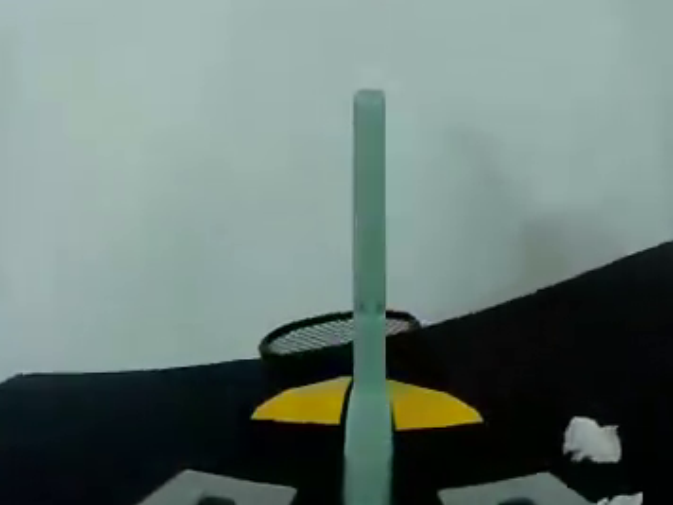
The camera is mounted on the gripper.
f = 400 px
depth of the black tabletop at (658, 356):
24.3 cm
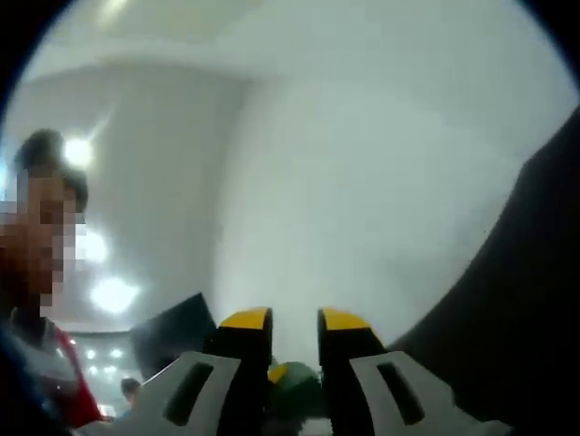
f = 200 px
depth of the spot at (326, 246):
79.8 cm
